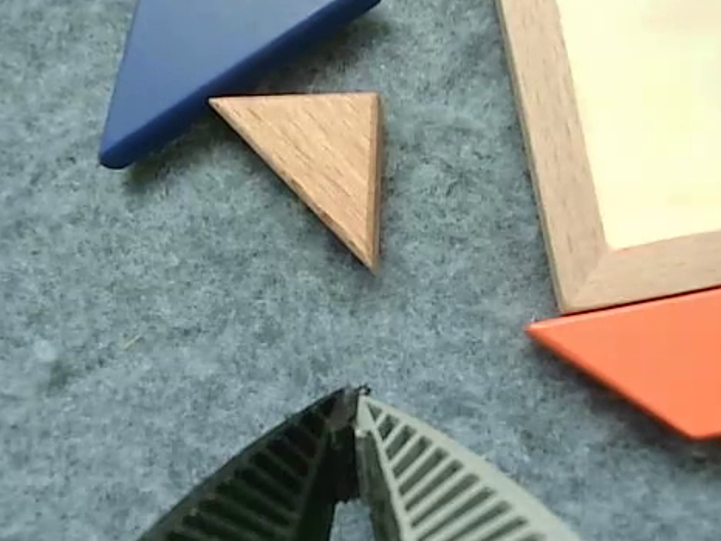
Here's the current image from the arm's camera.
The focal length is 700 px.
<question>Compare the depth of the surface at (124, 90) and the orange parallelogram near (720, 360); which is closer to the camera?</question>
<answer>the orange parallelogram near (720, 360)</answer>
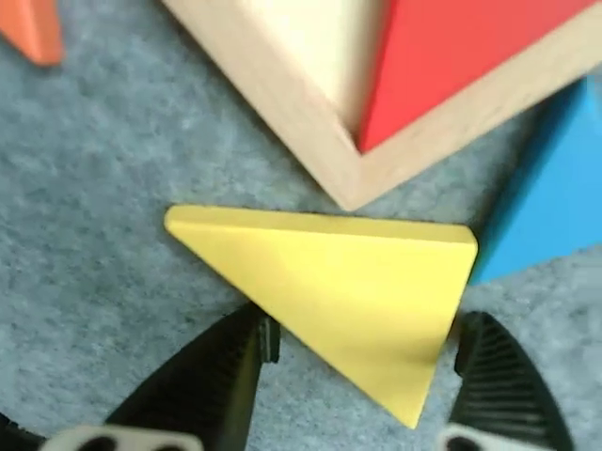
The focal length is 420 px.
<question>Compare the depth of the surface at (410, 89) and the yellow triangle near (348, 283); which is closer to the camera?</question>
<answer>the surface at (410, 89)</answer>
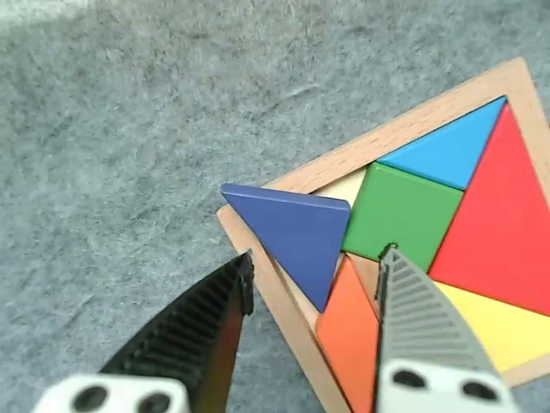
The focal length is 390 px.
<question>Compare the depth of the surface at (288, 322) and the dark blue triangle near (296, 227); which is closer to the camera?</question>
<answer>the dark blue triangle near (296, 227)</answer>
